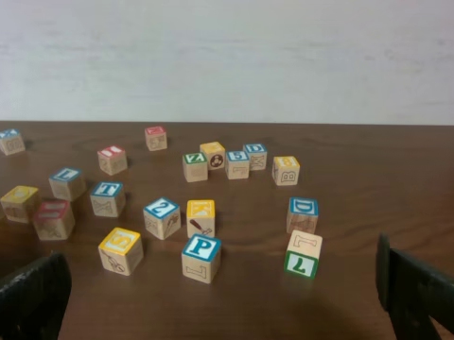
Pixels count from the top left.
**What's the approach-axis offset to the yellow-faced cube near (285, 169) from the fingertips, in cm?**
~31.7 centimeters

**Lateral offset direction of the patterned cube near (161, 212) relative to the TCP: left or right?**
left

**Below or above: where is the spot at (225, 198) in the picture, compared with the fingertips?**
above

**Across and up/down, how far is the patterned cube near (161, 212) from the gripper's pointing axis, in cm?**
left: 6.6 centimeters, down: 11.1 centimeters

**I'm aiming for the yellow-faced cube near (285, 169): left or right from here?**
right

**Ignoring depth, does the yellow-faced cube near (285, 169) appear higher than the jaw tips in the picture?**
yes

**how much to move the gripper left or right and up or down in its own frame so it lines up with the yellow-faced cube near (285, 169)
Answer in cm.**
right: 8.8 centimeters, down: 10.7 centimeters

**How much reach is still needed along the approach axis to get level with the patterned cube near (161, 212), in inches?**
~8.4 inches

